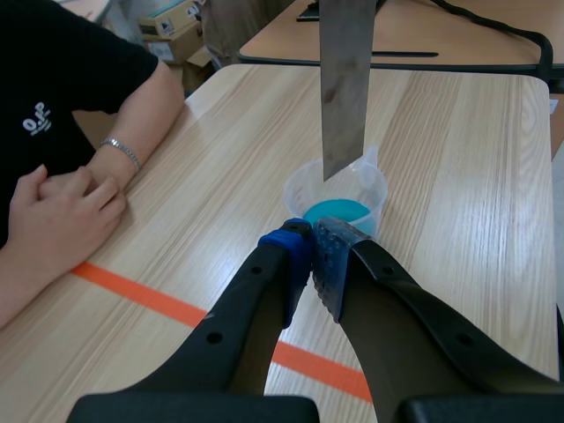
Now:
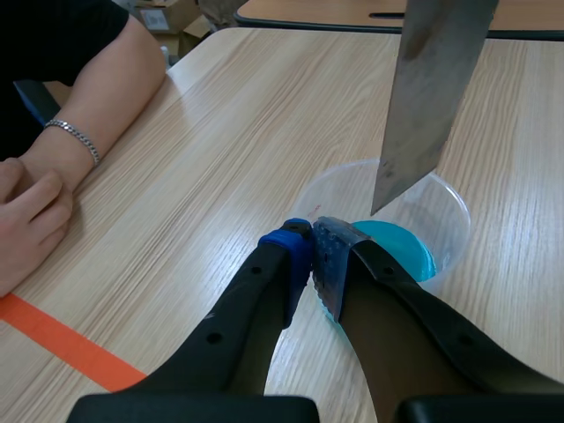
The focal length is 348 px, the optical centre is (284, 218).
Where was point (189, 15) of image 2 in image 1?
[191, 47]
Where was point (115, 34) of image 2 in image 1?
[148, 75]
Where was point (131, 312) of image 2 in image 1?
[174, 268]
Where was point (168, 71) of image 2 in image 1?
[186, 101]
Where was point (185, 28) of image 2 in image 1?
[188, 59]
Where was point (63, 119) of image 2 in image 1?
[114, 138]
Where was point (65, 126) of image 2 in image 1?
[116, 144]
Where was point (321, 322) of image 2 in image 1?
hidden
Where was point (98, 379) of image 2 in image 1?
[156, 309]
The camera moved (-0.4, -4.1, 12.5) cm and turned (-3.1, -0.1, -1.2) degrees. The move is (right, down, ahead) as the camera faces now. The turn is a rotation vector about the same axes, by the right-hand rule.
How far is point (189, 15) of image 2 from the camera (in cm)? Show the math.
In image 1: (191, 47)
Lens distortion: small
With the camera's turn undone = (191, 47) rotated by (3.1, 0.1, 1.2) degrees = (193, 21)
Shift in y = 21 - 15 = 6 px, too small to triangulate
Depth: about 182.4 cm
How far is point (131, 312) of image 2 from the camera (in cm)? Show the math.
In image 1: (174, 268)
Lens distortion: small
With the camera's turn undone = (174, 268) rotated by (3.1, 0.1, 1.2) degrees = (175, 247)
Shift in y = 247 - 312 = -65 px
Pixels from centre = 247 - 218 = 29 px
Depth = (focal length * move down - pixels from centre * move ahead) / shift = (348 * (-4.1) - 29 * 12.5) / (-65) = (-1426.8 - 362.5) / (-65) = -1789.3 / (-65) = 27.5 cm
